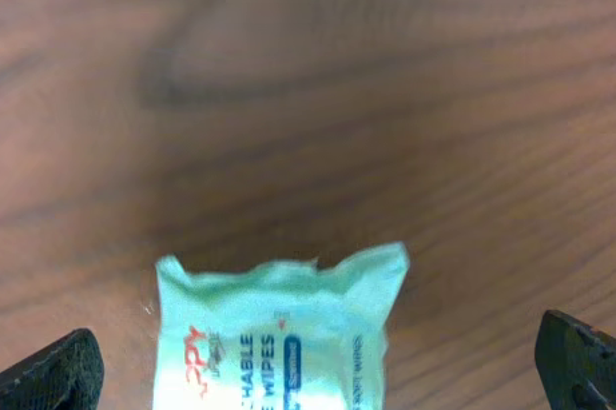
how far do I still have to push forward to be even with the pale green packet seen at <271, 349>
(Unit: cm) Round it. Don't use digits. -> four centimetres
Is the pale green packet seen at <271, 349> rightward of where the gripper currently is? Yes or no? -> no
